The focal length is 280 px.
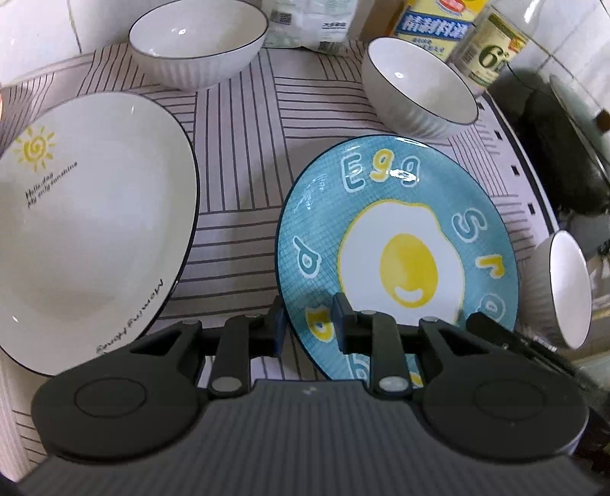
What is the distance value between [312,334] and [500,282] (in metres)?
0.151

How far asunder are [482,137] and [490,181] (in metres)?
0.068

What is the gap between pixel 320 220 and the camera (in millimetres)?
173

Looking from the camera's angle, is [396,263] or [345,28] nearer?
[396,263]

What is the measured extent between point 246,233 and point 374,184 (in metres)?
0.095

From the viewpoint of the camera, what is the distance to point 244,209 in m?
0.172

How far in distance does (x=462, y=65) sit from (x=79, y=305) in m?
0.419

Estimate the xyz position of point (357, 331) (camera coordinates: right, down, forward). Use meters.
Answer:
(0.017, 0.033, 0.098)

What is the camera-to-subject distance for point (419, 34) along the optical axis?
0.212 m

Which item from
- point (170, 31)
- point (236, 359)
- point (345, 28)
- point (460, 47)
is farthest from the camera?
point (460, 47)

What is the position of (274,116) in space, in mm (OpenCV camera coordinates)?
(-26, -93, 203)

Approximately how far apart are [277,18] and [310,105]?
0.301 ft

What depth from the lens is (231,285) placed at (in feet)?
0.506

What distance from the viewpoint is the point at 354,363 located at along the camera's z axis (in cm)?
13.9

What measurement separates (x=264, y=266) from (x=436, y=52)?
0.266 m

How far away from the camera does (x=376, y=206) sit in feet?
0.641

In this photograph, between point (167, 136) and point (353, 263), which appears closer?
point (167, 136)

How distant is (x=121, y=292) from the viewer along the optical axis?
126 millimetres

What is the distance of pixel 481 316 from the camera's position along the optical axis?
15.8 cm

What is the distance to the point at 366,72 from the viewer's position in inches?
7.80

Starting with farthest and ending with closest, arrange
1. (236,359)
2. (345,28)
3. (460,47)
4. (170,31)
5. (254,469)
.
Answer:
(460,47) > (345,28) > (170,31) > (236,359) > (254,469)

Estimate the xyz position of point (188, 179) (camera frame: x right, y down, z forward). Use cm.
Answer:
(-6.3, -3.1, 13.9)

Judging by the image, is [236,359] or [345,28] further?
[345,28]
